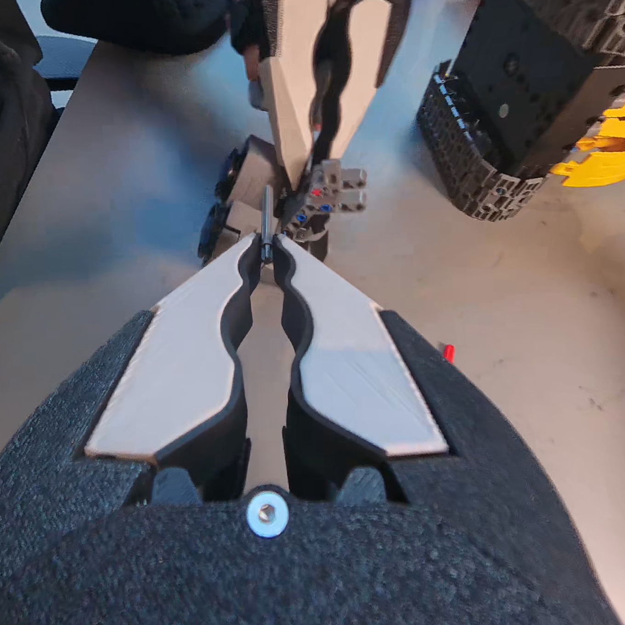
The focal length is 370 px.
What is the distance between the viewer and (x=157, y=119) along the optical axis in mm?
264

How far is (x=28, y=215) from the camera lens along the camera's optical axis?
0.704ft

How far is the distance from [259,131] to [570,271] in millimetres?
229

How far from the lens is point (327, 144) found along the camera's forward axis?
0.19 meters

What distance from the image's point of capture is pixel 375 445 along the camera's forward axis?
0.226ft

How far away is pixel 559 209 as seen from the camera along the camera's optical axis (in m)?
0.27

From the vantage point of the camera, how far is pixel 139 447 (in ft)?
0.21

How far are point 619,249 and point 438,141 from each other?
13.3cm

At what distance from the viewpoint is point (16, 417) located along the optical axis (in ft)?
0.56

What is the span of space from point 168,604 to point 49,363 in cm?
18.1

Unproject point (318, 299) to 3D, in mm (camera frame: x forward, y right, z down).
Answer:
(101, 1, -4)

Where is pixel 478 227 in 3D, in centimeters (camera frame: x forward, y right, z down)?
(25.3, 10.7, -5.8)

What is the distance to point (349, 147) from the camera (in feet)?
0.90

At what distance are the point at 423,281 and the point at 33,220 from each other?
24.8 cm

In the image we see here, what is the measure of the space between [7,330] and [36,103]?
0.17m

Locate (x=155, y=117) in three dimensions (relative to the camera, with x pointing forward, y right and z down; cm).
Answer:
(26.5, -12.4, -15.5)

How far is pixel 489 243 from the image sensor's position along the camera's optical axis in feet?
0.81

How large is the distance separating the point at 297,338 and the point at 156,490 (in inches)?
2.23
